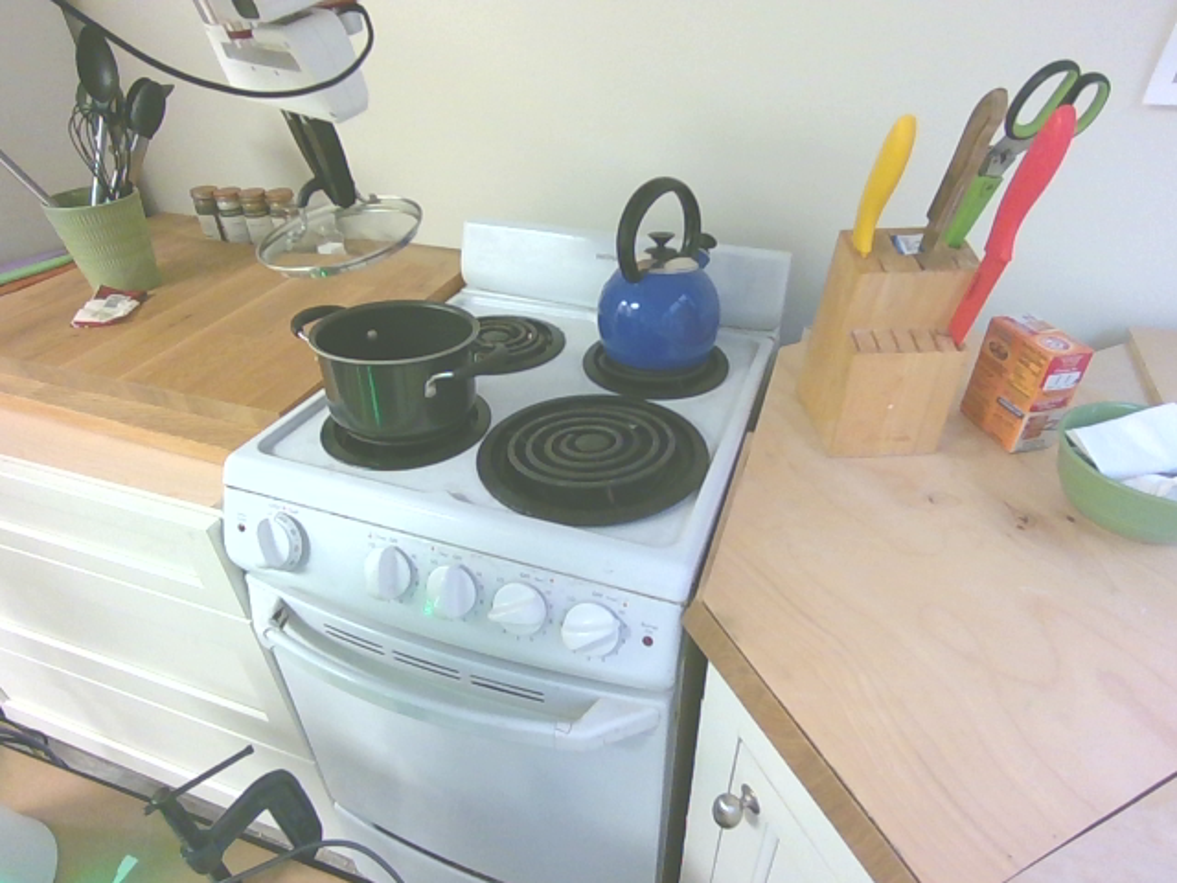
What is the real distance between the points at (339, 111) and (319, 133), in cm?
8.5
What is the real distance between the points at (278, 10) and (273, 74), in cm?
8.9
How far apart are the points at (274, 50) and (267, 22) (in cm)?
5.7
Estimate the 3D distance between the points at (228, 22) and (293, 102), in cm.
7.0
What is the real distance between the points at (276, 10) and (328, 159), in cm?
14.9
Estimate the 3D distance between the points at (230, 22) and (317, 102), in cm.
8.1
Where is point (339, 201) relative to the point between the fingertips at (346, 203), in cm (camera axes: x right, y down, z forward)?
-0.2, 0.3, -1.5
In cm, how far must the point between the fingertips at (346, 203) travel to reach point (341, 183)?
2.7
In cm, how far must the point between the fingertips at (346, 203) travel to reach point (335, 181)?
3.1
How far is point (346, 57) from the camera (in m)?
0.565
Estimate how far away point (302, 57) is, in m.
0.546
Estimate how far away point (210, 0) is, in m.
0.554
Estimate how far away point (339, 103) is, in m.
0.573
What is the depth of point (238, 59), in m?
0.647
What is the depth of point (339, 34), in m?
0.558
